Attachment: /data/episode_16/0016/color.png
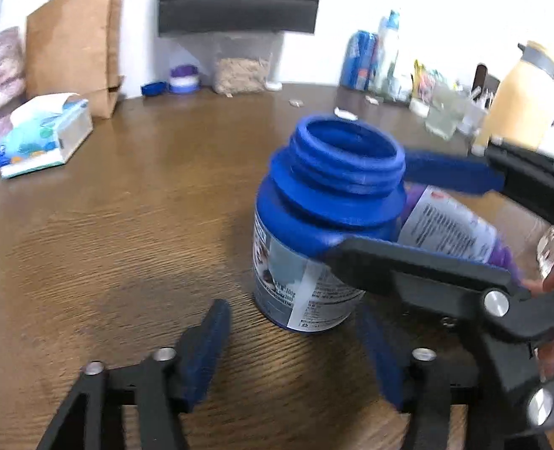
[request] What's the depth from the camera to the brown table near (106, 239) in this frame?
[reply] 6.5 inches
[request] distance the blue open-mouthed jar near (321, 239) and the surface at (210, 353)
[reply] 2.3 inches
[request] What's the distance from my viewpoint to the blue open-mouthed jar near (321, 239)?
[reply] 3.4 inches
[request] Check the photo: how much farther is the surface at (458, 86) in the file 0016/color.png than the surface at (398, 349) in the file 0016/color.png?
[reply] 24.1 inches
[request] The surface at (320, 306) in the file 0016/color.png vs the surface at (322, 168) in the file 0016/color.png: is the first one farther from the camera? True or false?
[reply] true
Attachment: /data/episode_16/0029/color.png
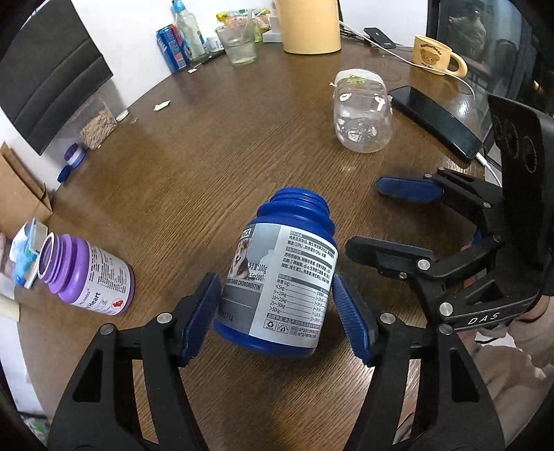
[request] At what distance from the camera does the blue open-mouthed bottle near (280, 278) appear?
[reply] 4.0 inches
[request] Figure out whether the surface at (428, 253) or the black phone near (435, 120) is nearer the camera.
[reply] the surface at (428, 253)
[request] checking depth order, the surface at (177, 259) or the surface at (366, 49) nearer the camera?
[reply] the surface at (177, 259)
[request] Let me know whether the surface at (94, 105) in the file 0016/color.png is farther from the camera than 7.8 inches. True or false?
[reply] true
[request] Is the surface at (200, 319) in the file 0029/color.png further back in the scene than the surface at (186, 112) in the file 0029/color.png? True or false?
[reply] false
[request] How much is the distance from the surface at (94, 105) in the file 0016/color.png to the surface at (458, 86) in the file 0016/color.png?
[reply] 42.5 inches
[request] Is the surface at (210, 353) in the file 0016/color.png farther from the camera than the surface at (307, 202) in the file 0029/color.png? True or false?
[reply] false
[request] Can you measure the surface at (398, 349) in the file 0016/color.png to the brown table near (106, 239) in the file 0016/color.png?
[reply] 7.7 inches
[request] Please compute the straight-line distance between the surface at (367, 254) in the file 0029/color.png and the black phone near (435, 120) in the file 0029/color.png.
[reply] 9.3 inches
